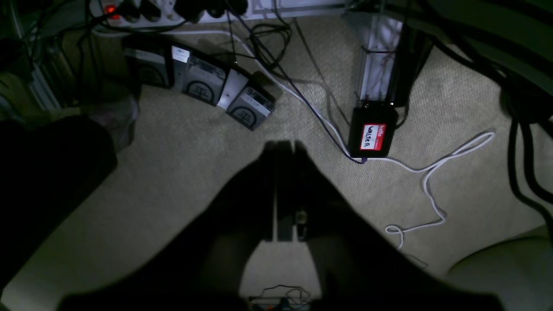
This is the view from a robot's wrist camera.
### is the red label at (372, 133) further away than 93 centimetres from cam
nope

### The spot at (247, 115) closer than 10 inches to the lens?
nope

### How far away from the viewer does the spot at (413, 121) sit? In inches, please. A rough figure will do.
26 inches

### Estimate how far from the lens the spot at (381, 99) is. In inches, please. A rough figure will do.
22 inches

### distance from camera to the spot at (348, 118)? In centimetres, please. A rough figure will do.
65 centimetres

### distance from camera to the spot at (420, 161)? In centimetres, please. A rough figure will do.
75 centimetres

